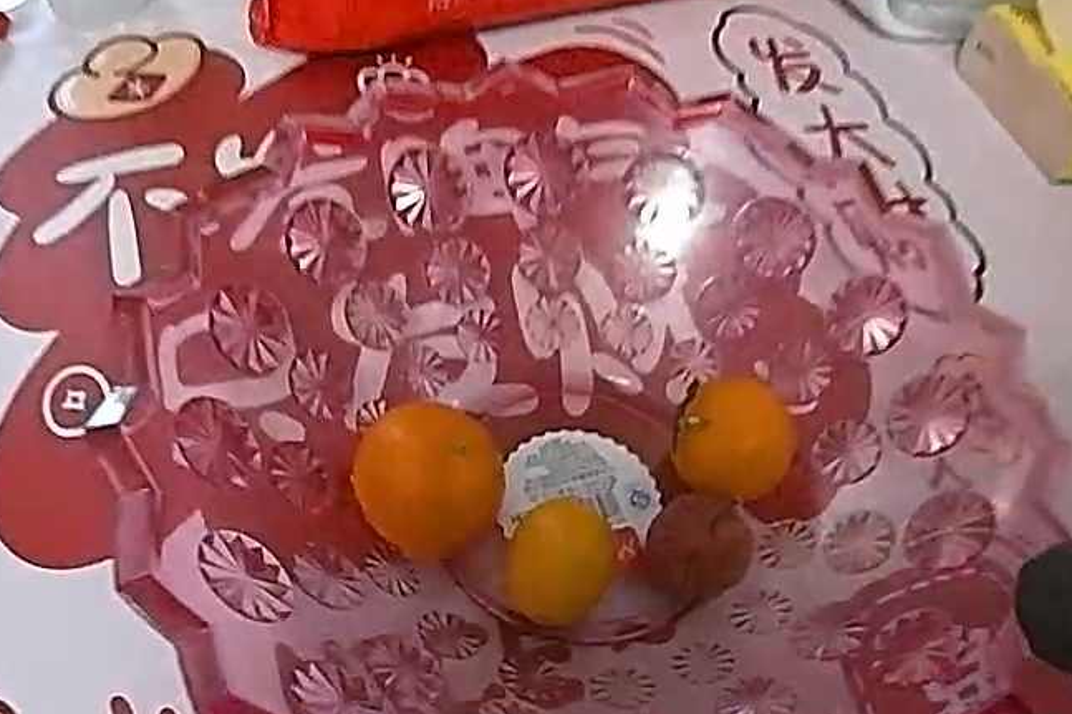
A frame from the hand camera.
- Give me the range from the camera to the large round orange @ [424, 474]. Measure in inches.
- 11.2 inches.
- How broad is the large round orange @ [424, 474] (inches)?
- 1.6 inches.
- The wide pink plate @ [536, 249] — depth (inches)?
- 14.1 inches.
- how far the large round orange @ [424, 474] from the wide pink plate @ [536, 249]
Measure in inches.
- 4.6 inches.
